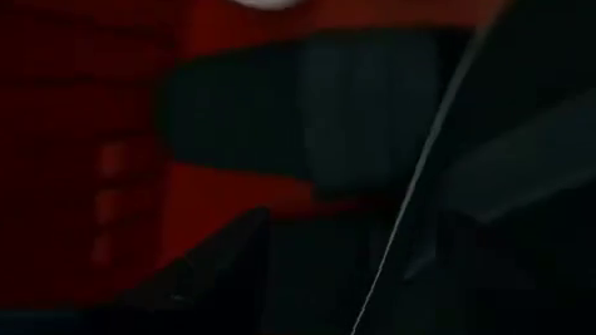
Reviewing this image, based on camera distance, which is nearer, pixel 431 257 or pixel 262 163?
pixel 431 257

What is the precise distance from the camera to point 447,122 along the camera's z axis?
0.197 meters

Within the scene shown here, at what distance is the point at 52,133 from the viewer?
20.9cm

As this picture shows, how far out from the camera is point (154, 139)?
0.897ft

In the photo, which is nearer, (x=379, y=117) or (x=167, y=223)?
(x=379, y=117)

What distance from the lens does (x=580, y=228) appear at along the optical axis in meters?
0.185

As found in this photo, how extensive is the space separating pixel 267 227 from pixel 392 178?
120mm

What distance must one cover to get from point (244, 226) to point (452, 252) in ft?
0.159

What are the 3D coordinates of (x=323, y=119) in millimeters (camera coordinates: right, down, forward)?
(13, -25, 211)

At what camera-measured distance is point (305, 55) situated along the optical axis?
216 millimetres

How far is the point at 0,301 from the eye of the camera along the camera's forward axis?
204mm

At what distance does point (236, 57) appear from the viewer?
0.257 metres

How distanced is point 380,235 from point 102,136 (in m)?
0.167

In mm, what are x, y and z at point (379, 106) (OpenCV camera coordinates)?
(41, -31, 203)

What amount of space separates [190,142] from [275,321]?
5.00 inches

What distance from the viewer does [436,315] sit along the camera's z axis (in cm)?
19.9
